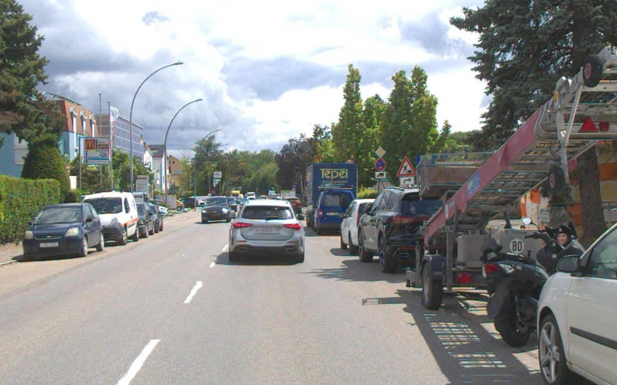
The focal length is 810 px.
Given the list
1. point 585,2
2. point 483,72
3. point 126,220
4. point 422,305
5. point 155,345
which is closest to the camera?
point 155,345

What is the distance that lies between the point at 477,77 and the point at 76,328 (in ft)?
41.4

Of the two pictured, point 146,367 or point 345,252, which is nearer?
point 146,367

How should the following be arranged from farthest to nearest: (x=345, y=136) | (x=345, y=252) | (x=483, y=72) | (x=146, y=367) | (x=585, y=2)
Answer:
(x=345, y=136), (x=345, y=252), (x=483, y=72), (x=585, y=2), (x=146, y=367)

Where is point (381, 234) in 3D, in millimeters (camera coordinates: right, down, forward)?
(1549, 851, 17460)

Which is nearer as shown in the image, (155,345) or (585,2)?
(155,345)

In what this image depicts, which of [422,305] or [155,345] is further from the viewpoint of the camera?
[422,305]

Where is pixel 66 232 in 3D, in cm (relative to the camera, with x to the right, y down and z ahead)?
(-651, 103, 2171)

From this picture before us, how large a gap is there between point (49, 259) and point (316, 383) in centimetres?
1643

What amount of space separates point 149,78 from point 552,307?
49001 millimetres

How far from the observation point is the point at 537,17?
1828 centimetres

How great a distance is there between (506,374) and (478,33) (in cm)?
1426

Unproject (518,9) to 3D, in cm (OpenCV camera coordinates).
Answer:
(484, -402, 1902)

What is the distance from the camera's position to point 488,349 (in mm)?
8321

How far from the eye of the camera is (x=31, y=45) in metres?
33.1

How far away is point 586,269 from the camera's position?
605cm

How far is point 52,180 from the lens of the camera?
105 ft

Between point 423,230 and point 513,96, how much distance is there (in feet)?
19.3

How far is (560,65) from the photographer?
2056cm

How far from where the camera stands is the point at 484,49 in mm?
19245

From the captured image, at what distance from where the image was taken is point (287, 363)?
24.9ft

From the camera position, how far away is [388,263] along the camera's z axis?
55.1ft

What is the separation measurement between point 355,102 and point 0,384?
53968 millimetres
